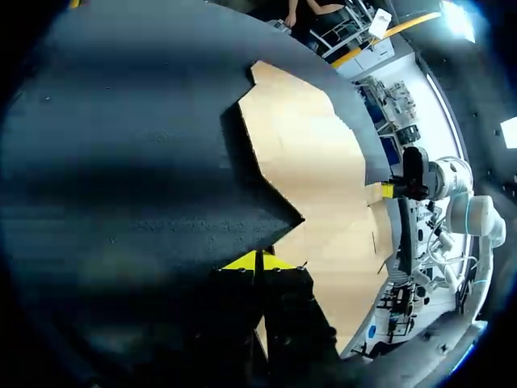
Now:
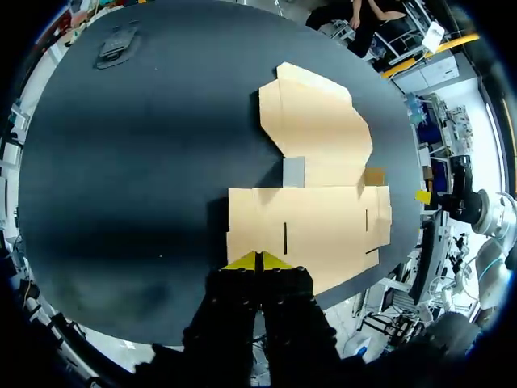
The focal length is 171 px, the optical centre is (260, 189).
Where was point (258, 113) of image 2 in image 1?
[243, 153]
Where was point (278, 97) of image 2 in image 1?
[264, 116]
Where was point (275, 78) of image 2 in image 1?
[253, 84]
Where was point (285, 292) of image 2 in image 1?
on the gripper
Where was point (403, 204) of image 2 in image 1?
[388, 203]
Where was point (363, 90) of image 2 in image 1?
[334, 91]
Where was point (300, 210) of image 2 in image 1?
[328, 280]
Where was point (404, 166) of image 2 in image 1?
[380, 163]
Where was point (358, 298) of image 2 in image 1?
hidden
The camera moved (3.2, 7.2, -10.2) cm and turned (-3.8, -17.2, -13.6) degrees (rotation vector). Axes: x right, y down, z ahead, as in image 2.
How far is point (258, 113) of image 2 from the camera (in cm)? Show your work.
In image 1: (243, 153)
Lens distortion: too large to triangulate
Depth by eye ≈ 21.8 cm
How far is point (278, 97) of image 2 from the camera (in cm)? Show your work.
In image 1: (264, 116)
Lens distortion: too large to triangulate
Depth by eye ≈ 22.6 cm
